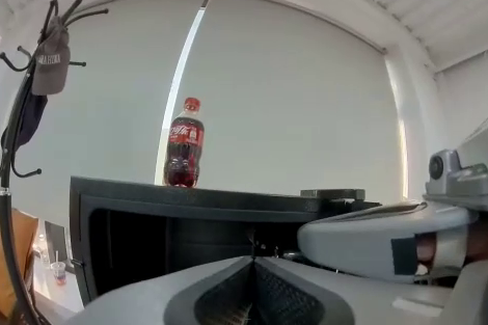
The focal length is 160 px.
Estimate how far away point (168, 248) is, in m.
0.438
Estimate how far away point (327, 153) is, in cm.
86.4
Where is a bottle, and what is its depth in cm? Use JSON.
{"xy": [184, 143], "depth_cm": 23.7}
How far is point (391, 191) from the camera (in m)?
0.994
